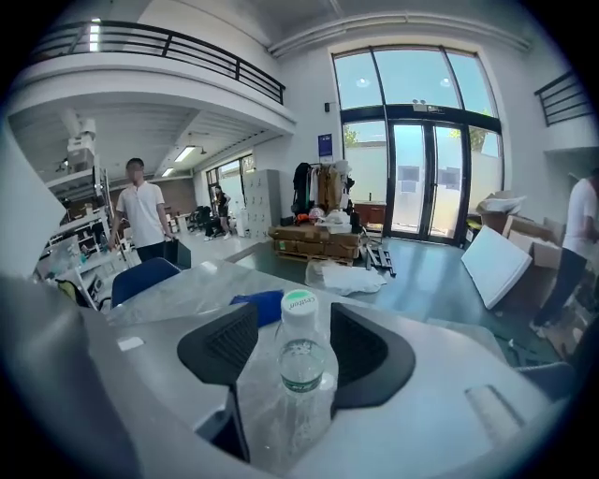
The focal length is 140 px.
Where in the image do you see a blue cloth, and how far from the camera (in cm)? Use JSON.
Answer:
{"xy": [262, 306], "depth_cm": 33.1}

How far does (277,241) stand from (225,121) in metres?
2.510

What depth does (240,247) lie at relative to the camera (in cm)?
312.1

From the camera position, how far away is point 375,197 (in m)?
2.543

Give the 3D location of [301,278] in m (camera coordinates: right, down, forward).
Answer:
(0.043, 0.518, 1.656)

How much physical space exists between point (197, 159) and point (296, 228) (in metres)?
4.728

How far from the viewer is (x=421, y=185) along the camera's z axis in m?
2.050

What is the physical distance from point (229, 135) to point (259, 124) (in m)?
1.246

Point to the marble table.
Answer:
[168,294]

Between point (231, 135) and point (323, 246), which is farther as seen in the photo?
point (231, 135)

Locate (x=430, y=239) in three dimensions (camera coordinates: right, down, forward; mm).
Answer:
(2590, 75, 2191)

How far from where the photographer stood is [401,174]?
219.1 centimetres

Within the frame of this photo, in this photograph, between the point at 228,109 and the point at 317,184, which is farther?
the point at 317,184

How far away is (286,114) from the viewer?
229.0 centimetres

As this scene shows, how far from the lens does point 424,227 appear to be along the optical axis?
2.206 m

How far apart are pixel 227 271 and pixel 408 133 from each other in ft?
10.953

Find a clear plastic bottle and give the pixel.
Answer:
(302, 371)

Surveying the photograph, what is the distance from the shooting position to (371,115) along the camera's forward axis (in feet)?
6.689

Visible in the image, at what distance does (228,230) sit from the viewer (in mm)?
4001

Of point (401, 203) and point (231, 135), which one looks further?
point (231, 135)
